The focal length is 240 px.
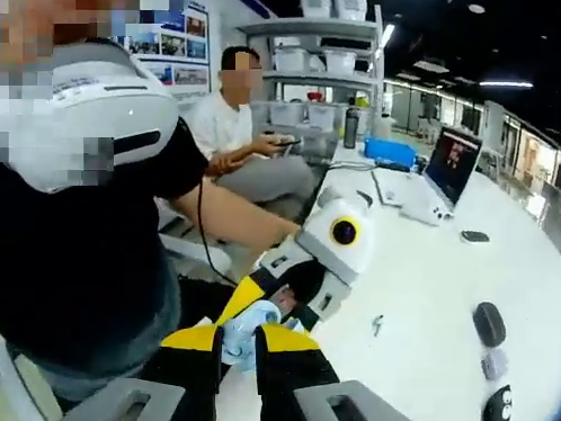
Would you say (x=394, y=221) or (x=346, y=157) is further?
(x=346, y=157)

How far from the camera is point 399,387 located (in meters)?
0.203

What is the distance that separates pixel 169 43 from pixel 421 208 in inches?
74.48

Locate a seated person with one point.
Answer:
(237, 125)

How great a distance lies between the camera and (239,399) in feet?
0.639

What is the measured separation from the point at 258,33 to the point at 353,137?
1846 mm

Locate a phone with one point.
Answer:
[473, 235]

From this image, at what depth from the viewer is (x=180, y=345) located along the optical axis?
7.4 centimetres

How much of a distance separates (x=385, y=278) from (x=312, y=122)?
205.9 cm

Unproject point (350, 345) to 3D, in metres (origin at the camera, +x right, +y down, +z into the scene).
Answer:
(0.099, 0.173, 0.267)

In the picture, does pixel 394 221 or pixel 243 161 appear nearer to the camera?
pixel 394 221

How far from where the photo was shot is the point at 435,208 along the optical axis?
1.794 feet

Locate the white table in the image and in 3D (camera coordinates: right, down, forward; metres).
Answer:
[420,311], at (0.233, 0.157, 0.311)

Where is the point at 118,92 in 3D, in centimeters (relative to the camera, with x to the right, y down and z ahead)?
(-11.3, -8.8, 12.8)

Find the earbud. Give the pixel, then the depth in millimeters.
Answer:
(237, 339), 129 millimeters

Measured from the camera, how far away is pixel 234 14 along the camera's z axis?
1.962 metres

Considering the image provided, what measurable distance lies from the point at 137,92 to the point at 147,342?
32.7 cm

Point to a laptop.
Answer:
[450, 161]

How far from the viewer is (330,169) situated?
904 mm

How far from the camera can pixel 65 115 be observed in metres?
0.097

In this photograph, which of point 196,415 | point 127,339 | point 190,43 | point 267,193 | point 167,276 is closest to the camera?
point 196,415

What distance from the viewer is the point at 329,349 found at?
26.2 cm
